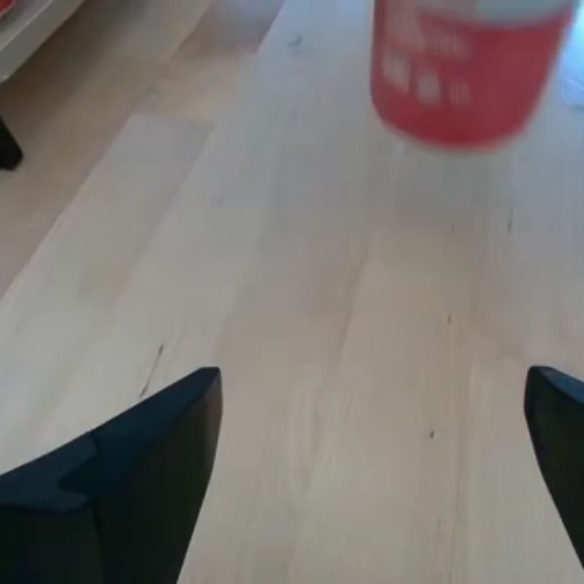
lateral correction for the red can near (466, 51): Right
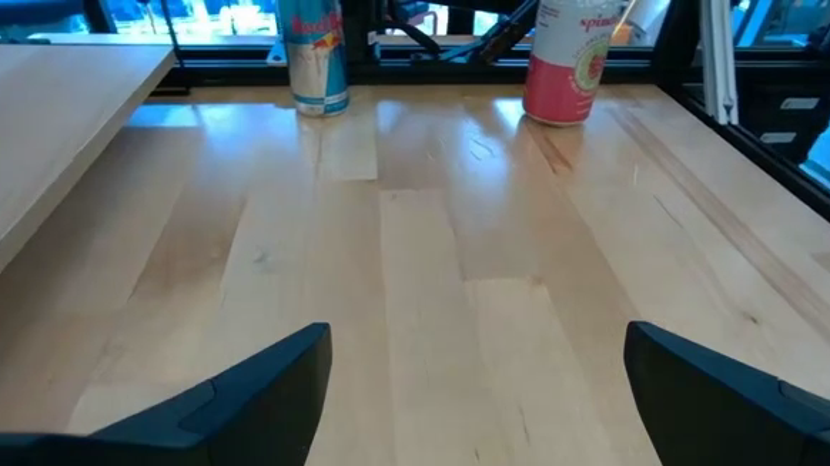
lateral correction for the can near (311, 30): Left
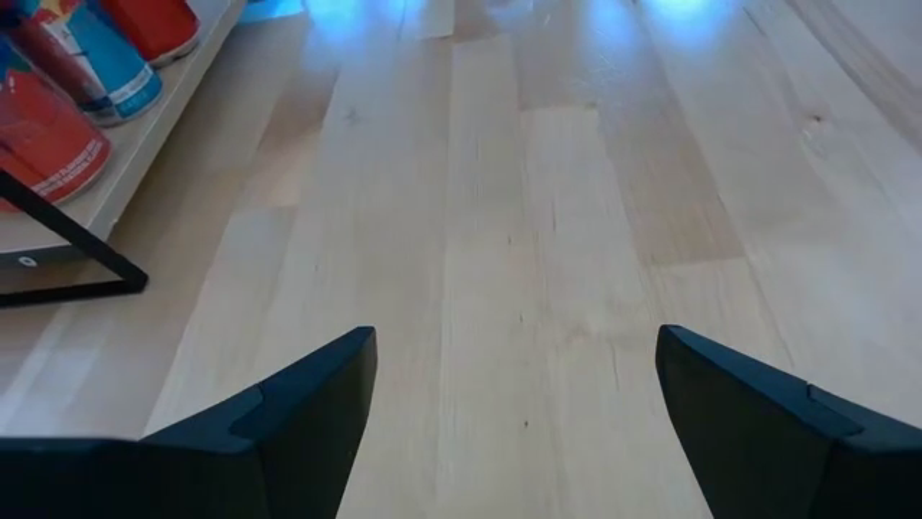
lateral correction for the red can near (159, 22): Left
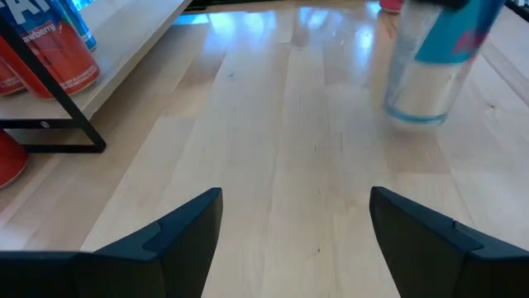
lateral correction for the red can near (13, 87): Left
